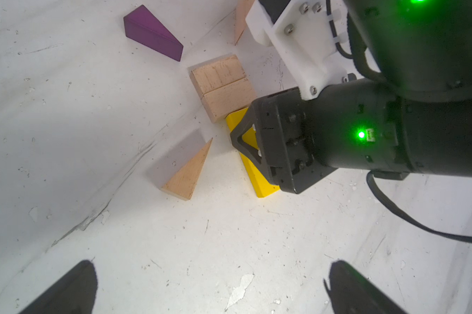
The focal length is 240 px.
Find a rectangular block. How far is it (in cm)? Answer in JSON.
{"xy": [231, 97], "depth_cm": 25.9}
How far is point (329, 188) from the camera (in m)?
0.28
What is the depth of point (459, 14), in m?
0.08
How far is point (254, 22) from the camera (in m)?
0.21
